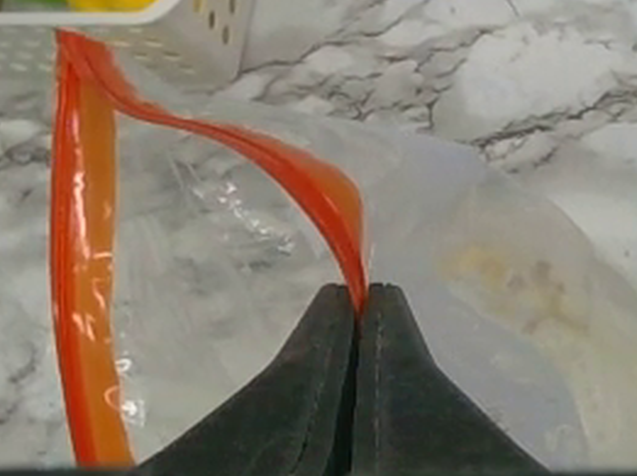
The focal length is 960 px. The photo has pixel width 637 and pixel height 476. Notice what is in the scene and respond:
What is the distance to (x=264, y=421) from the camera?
95 millimetres

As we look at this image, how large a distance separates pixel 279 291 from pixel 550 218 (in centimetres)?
11.8

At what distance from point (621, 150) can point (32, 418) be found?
0.28m

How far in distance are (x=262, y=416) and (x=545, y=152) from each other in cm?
31.0

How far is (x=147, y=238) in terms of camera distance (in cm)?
44.0

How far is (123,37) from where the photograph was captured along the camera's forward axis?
385mm

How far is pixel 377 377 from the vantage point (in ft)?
0.35

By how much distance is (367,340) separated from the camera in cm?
12.0

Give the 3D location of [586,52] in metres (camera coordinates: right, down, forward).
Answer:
(0.112, -0.078, 0.389)

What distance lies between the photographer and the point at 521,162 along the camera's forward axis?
1.275ft

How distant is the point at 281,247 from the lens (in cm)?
41.6

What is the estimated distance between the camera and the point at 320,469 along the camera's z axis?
8.3 centimetres

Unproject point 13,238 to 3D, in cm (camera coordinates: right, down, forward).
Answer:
(-14.2, -0.1, 46.4)

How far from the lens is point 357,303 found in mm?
137

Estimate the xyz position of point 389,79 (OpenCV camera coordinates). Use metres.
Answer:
(0.031, -0.070, 0.418)
